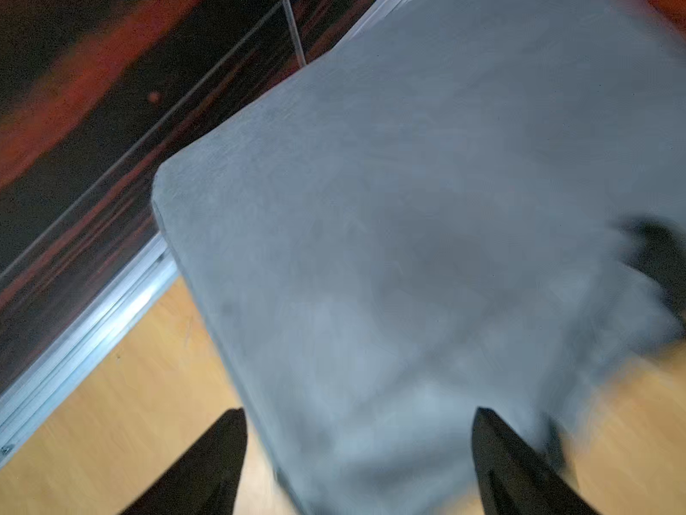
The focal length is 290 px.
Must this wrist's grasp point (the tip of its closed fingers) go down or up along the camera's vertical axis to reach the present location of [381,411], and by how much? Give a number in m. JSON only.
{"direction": "down", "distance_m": 0.036}

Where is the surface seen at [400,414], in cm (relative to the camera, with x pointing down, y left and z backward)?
(8.8, -3.5, -17.2)

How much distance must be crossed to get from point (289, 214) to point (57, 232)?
20.1cm

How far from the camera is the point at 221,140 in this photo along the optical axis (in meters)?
0.222

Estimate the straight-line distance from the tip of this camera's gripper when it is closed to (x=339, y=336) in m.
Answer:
0.080

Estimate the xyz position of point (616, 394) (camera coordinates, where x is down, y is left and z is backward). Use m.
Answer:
(0.086, -0.183, -0.190)

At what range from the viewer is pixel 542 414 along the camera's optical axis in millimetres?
172

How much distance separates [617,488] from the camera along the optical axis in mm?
182

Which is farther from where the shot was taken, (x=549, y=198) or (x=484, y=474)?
(x=549, y=198)

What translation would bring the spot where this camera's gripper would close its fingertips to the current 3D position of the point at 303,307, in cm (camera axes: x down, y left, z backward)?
(-2.0, 2.6, -8.6)

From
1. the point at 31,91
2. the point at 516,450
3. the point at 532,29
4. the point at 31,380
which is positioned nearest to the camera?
the point at 516,450

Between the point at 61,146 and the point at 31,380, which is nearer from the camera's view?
the point at 61,146

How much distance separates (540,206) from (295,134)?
171mm

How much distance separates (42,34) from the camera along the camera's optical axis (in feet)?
0.518

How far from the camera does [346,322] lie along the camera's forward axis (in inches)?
6.92

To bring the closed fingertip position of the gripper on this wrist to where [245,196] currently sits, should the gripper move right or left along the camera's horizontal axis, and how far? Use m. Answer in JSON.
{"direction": "left", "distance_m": 0.070}

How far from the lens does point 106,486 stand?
221 mm

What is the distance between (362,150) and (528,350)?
0.158 metres

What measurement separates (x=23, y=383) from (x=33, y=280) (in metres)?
0.094

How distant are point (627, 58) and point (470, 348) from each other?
0.224 meters

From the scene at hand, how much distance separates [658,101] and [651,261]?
105 mm

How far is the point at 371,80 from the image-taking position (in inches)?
8.26

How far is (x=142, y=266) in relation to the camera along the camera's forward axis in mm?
272

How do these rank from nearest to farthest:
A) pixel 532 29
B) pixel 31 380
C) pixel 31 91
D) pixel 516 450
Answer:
pixel 516 450 < pixel 31 91 < pixel 532 29 < pixel 31 380

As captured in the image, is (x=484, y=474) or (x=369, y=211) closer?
(x=484, y=474)

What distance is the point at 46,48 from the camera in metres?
0.163

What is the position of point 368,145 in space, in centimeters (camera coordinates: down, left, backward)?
(-7.2, -1.7, -19.7)
